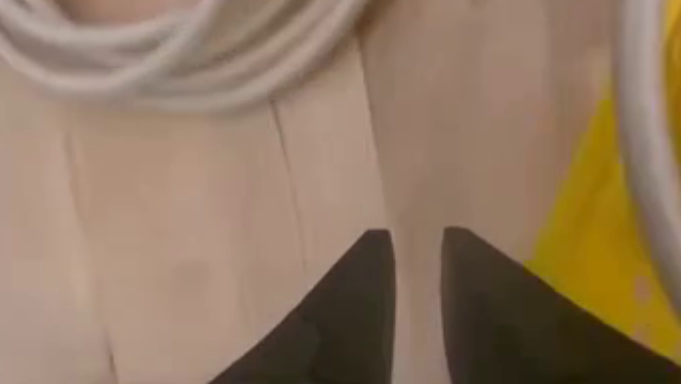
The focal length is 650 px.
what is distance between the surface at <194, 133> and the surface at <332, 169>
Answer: 1.7 in
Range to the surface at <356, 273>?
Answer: 3.4 in
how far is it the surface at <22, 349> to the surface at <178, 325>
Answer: 2.4 in
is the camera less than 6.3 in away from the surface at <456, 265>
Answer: yes
